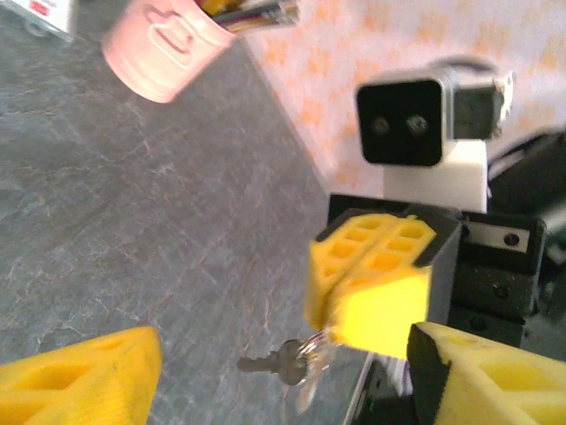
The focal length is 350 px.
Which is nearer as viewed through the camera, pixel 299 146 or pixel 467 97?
pixel 467 97

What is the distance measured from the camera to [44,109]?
0.271m

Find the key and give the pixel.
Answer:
(265, 362)

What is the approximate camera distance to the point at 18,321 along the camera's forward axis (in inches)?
7.80

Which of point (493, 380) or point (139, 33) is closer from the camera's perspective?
point (493, 380)

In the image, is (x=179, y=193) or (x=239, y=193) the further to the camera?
(x=239, y=193)

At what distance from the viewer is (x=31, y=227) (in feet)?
0.740

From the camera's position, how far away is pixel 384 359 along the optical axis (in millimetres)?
514

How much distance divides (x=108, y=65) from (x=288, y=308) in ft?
1.061

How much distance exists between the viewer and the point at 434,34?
1.873 ft

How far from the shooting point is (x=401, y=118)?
0.519 feet

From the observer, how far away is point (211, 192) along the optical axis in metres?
0.389

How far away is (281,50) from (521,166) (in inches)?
22.97

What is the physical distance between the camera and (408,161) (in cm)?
16.6

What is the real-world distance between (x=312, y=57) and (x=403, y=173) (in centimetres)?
56.4

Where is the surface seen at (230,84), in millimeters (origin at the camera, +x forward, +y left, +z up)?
(543, 76, 201)

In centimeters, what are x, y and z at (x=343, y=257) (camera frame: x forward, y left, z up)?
(13.9, -2.6, -1.7)

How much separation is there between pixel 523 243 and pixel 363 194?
1.777 feet
